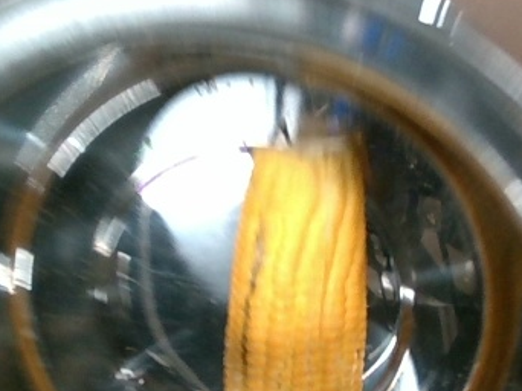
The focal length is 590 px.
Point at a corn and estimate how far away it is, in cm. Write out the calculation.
Pixel: (299, 353)
Edge pixels: (224, 345), (364, 352)
Span in the image = √((364 − 224)² + (352 − 345)²) = 140 px
True span ≈ 4.4 cm
Distance = focal length × true span / span in the image = 590 × 4.4 / 140 = 18.5 cm
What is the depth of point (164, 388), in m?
0.26
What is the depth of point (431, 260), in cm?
25.3
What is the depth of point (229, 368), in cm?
19.0
